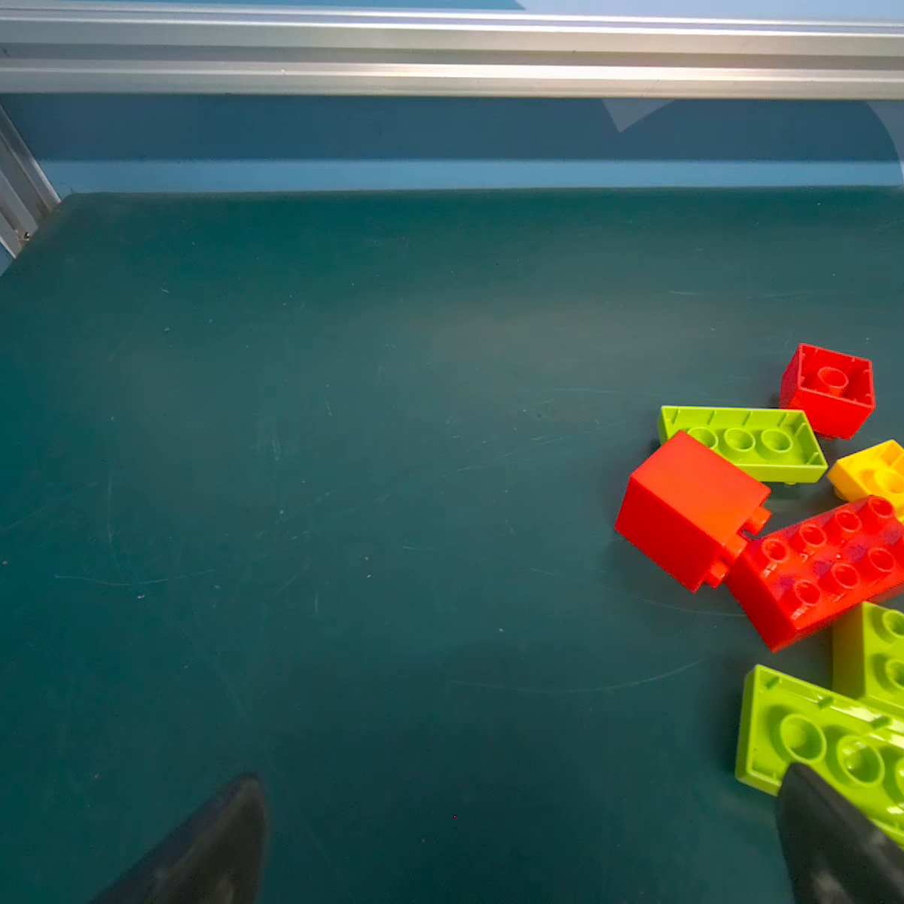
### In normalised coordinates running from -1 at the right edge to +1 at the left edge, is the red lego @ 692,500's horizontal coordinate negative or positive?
negative

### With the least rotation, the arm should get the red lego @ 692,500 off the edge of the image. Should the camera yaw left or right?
left

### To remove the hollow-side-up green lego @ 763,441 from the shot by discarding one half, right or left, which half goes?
right

